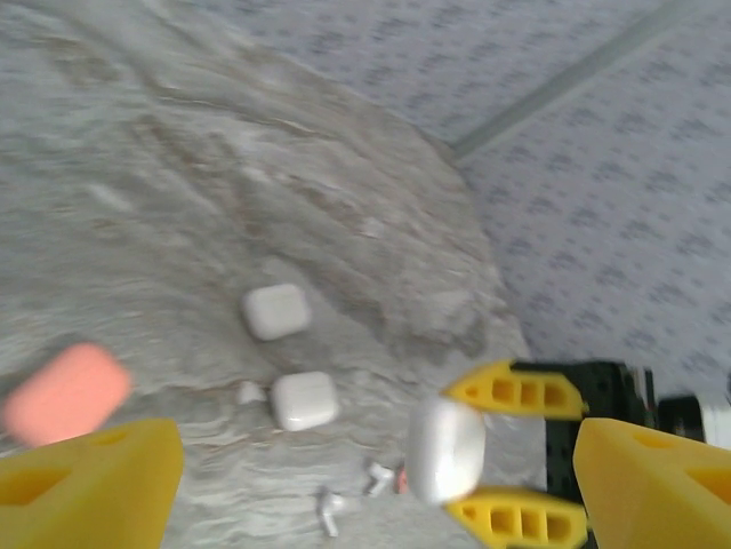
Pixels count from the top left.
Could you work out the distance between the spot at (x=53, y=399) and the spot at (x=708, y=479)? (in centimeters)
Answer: Approximately 27.9cm
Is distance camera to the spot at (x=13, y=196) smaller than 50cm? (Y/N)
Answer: Y
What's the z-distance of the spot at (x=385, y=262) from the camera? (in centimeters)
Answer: Approximately 56.3cm
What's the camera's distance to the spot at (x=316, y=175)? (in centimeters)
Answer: Approximately 52.8cm
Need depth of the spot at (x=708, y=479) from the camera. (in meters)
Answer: Approximately 0.068m
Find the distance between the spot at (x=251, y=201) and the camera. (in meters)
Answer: Approximately 0.431m
